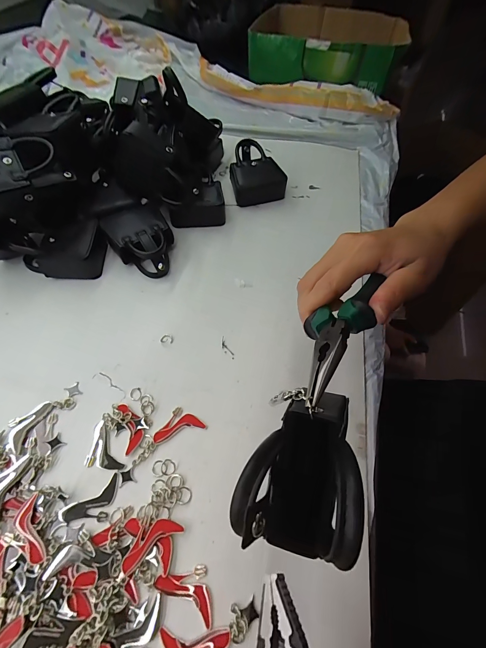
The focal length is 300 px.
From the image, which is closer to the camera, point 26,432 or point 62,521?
point 62,521

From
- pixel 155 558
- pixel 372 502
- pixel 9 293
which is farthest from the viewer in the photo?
pixel 9 293

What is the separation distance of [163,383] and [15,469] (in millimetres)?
135

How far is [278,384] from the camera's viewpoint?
0.301 metres

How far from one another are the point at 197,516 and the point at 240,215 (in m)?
0.376

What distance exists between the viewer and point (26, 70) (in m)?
0.588

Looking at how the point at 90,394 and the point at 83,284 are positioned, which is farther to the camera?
the point at 83,284

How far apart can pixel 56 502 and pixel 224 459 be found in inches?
5.39

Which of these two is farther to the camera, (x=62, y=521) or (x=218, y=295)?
(x=218, y=295)

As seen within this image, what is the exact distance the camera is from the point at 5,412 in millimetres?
281

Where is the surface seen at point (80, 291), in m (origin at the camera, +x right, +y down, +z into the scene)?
(-0.193, -0.039, 0.355)

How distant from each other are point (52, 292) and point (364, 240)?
1.122 feet

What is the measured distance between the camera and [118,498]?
0.244 metres

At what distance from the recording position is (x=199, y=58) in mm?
715

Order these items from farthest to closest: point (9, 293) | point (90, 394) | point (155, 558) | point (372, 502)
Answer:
point (9, 293)
point (90, 394)
point (372, 502)
point (155, 558)

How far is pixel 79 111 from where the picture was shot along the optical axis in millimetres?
371

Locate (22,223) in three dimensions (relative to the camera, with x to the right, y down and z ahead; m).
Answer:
(-0.264, -0.121, 0.357)

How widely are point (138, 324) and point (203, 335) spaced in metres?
0.074

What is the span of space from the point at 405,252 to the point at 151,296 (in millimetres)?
269

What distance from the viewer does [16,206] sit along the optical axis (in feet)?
1.059

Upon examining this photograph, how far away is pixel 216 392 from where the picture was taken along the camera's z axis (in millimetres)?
297

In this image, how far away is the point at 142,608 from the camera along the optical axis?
20.8cm

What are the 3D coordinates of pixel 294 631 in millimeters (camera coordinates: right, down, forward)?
(28, 165, 161)
